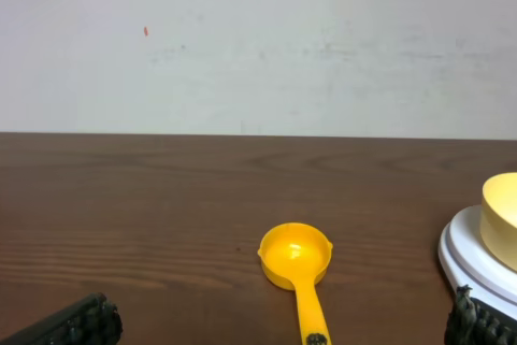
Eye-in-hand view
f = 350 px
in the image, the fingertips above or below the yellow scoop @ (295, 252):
below
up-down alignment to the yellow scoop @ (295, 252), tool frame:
down by 13.4 cm
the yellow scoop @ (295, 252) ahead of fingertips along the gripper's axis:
21.8 cm
